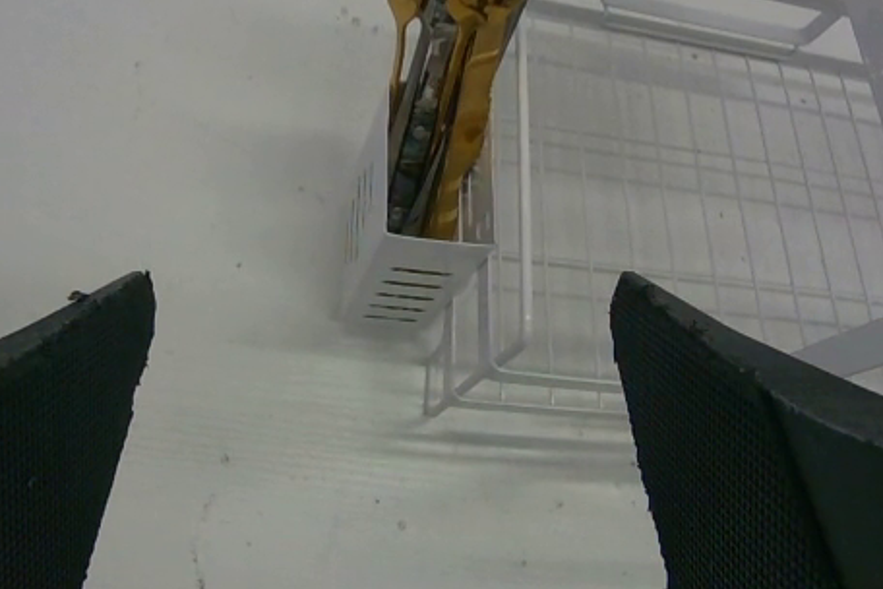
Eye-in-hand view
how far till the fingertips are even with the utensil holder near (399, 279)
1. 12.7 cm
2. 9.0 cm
1.
